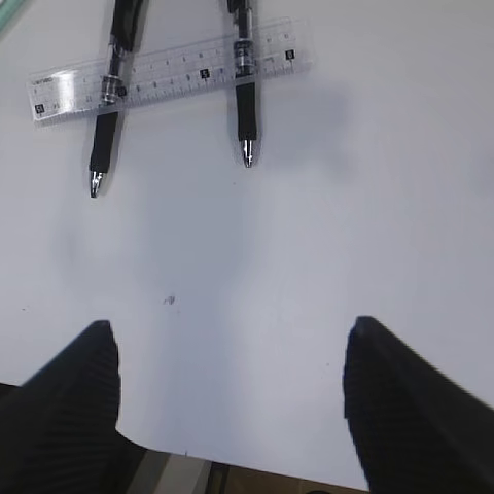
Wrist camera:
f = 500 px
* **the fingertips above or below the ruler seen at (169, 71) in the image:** below
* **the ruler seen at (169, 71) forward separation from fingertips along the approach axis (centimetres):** 20.9
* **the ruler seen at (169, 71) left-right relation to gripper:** left
